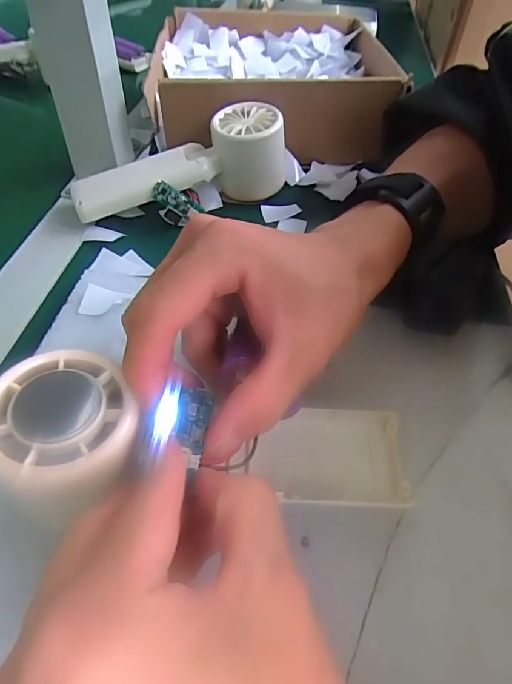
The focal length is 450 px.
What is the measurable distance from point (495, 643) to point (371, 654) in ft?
0.15

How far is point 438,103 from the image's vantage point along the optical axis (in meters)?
0.31

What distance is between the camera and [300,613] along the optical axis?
11.1 centimetres

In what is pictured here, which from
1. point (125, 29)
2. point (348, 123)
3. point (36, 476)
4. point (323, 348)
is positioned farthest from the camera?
point (125, 29)

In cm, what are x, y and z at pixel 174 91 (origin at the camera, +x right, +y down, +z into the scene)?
(-6.3, -19.4, 35.0)

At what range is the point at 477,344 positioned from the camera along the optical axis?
26.0 cm

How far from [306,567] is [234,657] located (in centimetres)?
9.4

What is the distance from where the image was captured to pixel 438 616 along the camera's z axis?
17.3 centimetres

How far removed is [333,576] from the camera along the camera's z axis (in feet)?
0.60

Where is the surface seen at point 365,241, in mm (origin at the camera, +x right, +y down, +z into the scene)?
(53, -49, 219)

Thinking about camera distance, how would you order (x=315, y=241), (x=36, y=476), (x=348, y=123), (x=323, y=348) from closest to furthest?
1. (x=36, y=476)
2. (x=323, y=348)
3. (x=315, y=241)
4. (x=348, y=123)

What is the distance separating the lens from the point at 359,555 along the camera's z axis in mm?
188

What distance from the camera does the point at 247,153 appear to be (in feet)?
1.11

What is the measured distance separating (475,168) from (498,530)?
0.672 ft

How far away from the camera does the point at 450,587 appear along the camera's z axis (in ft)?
0.59

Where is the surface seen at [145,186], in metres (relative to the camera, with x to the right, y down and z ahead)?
(-0.081, -0.114, 0.333)

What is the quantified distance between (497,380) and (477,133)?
15.6 cm

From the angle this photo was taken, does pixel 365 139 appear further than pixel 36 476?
Yes

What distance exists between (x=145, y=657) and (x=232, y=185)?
1.116 ft

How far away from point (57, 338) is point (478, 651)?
0.789 ft

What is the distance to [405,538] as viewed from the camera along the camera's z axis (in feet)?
0.63

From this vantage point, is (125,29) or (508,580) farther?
(125,29)
